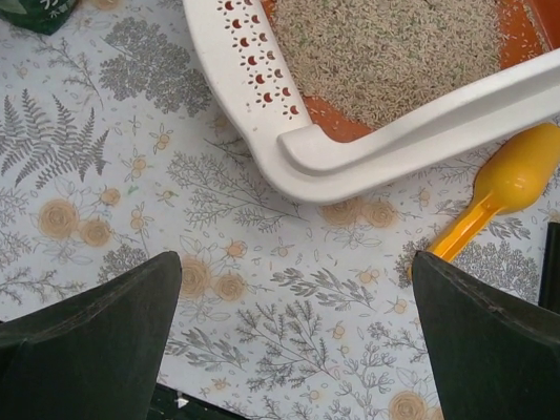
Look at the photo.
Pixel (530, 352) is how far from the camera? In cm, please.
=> 7.1 centimeters.
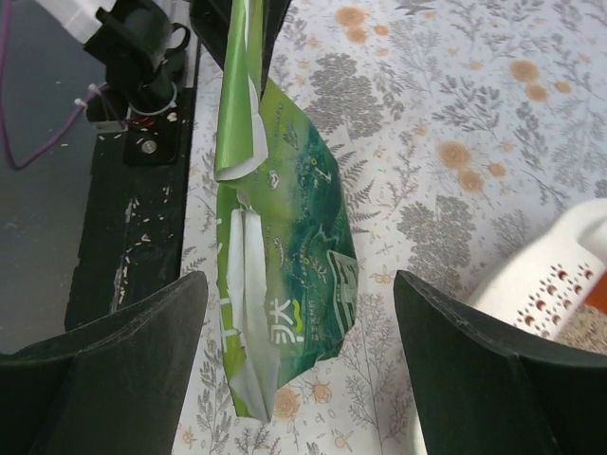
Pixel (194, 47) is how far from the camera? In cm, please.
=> 55.5 centimeters.
